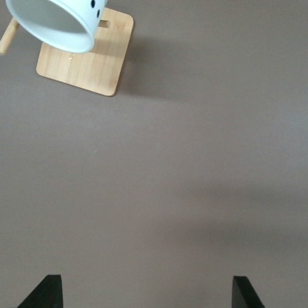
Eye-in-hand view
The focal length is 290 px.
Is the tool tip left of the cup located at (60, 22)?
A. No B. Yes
A
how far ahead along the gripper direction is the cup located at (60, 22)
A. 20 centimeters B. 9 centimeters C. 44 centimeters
A
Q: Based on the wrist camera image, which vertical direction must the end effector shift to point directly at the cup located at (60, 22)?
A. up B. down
A
